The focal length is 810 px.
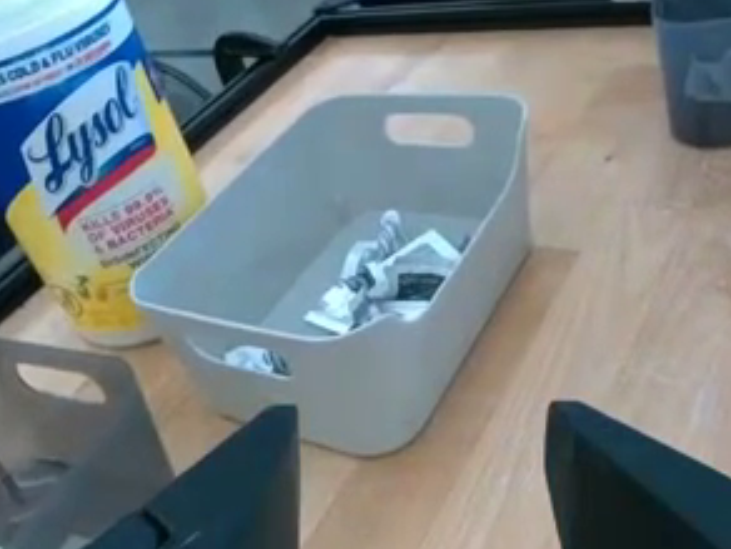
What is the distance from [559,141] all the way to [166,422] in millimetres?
309

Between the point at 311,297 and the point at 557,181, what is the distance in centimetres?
16.8

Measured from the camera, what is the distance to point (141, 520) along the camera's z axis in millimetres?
72

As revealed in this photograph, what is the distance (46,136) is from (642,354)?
0.303 meters

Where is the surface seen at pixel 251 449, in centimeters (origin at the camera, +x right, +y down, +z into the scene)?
(-1.3, 1.9, 8.9)

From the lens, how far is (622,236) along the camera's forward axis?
1.459ft

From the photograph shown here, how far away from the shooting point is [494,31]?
71.2 cm

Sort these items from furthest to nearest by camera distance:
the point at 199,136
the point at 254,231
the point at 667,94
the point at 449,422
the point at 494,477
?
the point at 199,136, the point at 667,94, the point at 254,231, the point at 449,422, the point at 494,477

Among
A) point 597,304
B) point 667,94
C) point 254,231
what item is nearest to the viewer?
point 597,304

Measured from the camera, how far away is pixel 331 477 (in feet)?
1.186

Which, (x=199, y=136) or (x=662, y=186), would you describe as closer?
(x=662, y=186)

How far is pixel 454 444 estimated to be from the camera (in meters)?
0.359

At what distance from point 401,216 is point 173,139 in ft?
0.476

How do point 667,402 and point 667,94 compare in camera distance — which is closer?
point 667,402

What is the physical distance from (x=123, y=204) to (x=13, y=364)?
10.2 cm

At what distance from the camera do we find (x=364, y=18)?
2.566ft

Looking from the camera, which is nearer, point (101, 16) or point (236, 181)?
point (101, 16)

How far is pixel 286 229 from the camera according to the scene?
47.2 cm

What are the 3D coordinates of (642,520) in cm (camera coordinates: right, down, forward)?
(2.7, 2.4, 7.9)

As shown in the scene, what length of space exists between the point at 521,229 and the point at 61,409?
9.80 inches

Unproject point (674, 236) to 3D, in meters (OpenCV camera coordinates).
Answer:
(0.163, -0.020, 0.434)

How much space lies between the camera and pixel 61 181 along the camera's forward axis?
0.409m

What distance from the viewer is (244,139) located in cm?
66.8
